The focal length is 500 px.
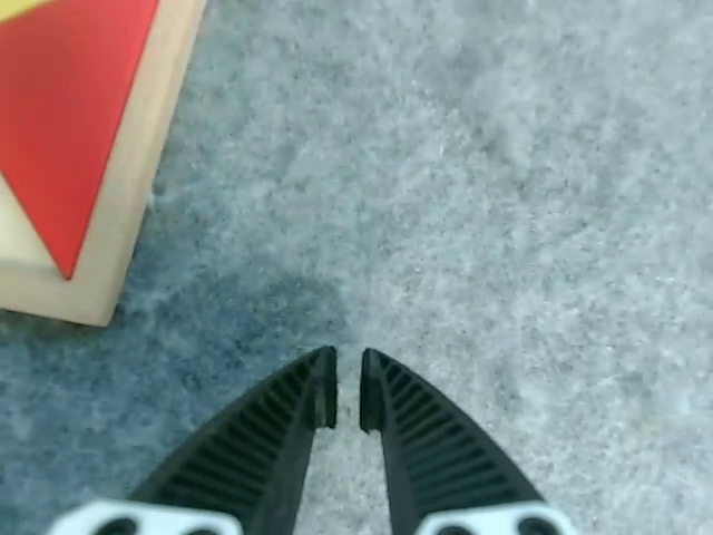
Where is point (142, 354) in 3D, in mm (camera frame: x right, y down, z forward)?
(-59, 23, 131)

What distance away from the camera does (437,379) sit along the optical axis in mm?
140

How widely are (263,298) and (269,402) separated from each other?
41 mm

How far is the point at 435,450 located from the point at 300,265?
6.7 cm

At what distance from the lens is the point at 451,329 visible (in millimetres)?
143

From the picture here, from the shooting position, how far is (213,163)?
14.2 cm

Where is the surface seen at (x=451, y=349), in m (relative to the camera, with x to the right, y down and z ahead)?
(0.023, 0.023, 0.142)

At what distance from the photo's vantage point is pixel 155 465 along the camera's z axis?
0.416 ft

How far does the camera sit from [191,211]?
0.139 m

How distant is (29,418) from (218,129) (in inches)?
3.51

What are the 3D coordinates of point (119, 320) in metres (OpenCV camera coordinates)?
(-0.065, 0.014, 0.132)

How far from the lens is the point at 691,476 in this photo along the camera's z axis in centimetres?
14.6

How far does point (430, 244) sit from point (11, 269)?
0.108 meters

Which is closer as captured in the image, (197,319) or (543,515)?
(543,515)

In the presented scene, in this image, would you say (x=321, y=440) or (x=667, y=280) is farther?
(x=667, y=280)

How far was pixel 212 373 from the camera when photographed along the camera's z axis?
0.132 meters

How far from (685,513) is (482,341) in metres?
0.077

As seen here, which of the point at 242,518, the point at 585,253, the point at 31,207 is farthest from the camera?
the point at 585,253

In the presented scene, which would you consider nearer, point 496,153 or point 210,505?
point 210,505

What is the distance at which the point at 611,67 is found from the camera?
0.544ft

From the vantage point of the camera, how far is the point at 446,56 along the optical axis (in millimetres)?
158

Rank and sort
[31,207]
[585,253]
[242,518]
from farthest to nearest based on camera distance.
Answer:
1. [585,253]
2. [31,207]
3. [242,518]

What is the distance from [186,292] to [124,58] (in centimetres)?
6.4
